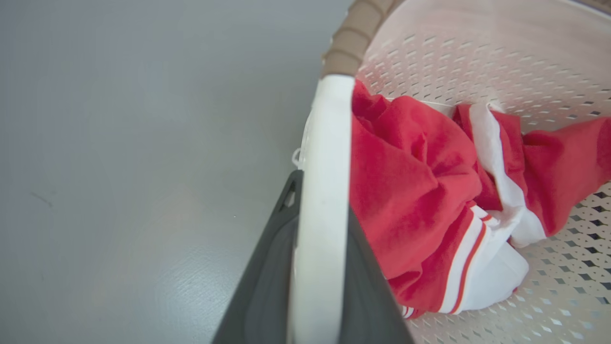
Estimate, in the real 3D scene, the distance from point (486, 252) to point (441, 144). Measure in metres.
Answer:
0.091m
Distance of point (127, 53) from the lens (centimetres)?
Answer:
21.3cm
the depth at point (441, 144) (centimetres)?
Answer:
16.7cm
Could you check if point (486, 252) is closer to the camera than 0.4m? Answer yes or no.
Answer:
Yes
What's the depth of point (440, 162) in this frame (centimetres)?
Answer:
16.3cm
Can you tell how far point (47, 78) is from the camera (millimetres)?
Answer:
198mm
